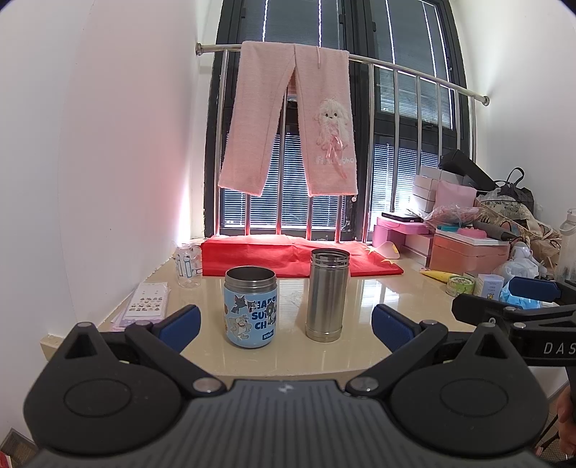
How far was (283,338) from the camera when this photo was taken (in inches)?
16.81

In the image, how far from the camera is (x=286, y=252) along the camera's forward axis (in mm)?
872

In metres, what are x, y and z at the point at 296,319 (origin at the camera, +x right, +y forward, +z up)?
(0.020, 0.497, -0.151)

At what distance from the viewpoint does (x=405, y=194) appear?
3.833 ft

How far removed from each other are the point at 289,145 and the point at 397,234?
1.897ft

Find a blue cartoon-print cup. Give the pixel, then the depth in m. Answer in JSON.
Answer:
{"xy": [251, 311], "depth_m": 0.366}

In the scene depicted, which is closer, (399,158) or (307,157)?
(307,157)

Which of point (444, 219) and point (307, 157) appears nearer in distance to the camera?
point (444, 219)

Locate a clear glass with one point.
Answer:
[188,265]

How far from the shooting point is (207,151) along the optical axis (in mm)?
1094

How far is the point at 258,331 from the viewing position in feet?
1.234

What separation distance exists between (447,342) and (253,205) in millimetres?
1086

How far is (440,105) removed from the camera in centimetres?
109.8

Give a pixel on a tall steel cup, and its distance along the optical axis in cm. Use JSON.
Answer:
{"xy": [328, 295], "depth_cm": 40.6}

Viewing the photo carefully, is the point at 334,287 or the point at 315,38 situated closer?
the point at 334,287

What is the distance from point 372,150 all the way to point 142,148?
2.986ft

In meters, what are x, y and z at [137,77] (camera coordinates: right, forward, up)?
(-0.338, 0.461, 0.369)

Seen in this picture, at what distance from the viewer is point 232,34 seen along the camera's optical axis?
3.287 feet

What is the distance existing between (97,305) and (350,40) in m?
1.471

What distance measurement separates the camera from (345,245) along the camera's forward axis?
1.089 m
